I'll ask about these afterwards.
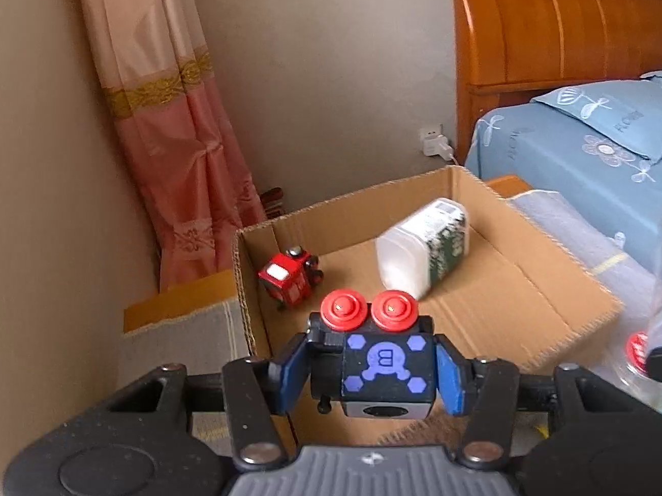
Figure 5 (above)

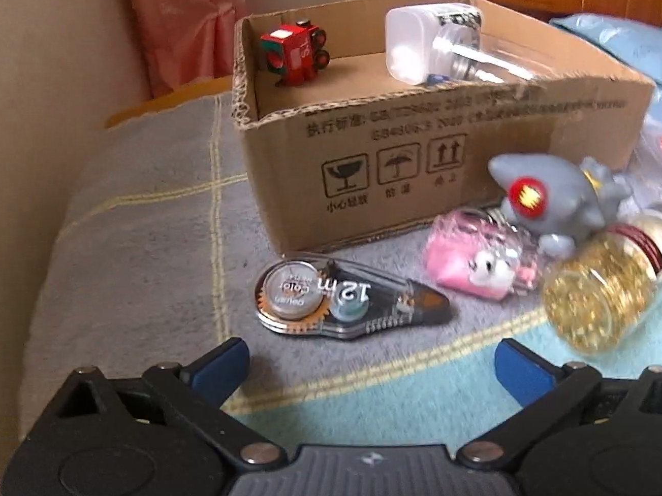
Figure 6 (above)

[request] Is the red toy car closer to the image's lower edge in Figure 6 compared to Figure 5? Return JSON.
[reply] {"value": "no"}
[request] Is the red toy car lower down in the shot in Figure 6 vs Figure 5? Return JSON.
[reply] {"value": "no"}
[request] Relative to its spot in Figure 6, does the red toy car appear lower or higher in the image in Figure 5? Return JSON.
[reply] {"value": "lower"}
